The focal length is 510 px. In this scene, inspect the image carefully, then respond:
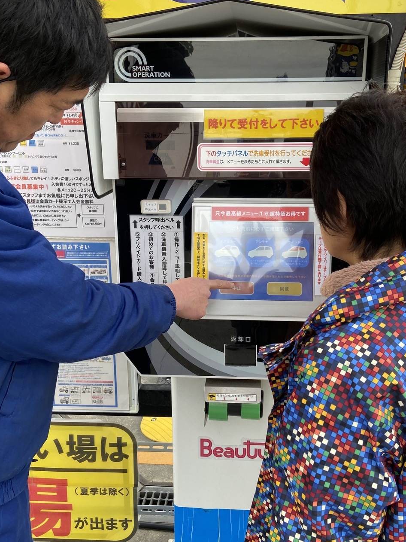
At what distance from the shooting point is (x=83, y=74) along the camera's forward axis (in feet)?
3.54

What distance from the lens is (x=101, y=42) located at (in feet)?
3.55

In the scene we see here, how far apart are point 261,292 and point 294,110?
521 mm

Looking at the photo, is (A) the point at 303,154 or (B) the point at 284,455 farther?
(A) the point at 303,154

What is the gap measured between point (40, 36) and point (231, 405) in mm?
1323

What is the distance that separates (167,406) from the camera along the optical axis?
223cm

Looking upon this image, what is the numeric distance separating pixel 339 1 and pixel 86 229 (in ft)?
4.17

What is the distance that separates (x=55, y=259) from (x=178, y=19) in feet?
2.58

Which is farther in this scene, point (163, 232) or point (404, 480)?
point (163, 232)

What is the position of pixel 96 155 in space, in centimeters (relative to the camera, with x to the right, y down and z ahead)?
(-32, -35, 153)

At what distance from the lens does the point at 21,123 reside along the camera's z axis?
1.10 m

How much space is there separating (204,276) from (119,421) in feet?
7.54

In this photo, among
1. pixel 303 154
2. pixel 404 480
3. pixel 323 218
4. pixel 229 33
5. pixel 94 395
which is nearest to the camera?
pixel 404 480

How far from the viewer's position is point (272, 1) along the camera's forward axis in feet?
6.04

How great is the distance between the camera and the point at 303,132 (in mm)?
1371

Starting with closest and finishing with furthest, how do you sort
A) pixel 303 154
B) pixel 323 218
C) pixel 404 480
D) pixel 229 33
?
pixel 404 480, pixel 323 218, pixel 303 154, pixel 229 33

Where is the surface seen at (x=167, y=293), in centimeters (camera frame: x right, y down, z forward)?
(-9, 6, 128)

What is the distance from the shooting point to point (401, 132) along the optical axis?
0.87m

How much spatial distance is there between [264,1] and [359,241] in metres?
1.29

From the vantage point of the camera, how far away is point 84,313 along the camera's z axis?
1.07m

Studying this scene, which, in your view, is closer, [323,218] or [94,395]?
[323,218]

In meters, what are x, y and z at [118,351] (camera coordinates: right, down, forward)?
(-0.19, 0.18, 1.14)

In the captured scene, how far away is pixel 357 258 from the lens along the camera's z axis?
38.5 inches
